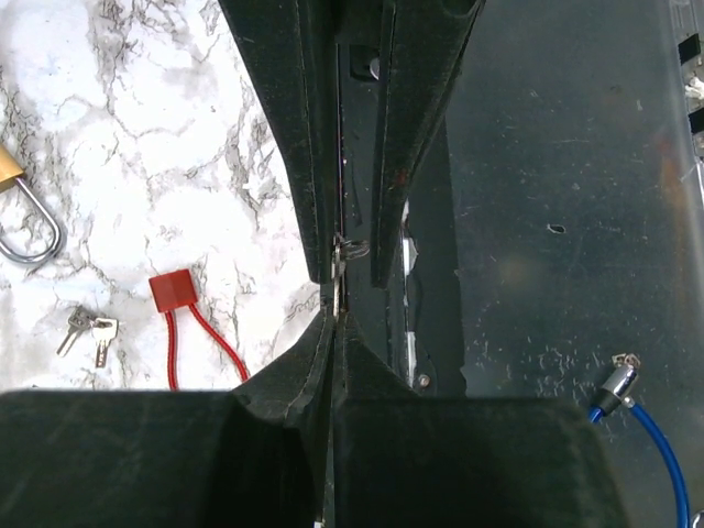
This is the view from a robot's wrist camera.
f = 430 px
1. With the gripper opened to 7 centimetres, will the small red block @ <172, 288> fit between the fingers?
yes
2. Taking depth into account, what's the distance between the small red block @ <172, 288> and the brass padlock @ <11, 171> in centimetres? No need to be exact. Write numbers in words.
sixteen centimetres
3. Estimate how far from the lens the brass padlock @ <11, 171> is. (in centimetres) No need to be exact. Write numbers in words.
thirty-five centimetres
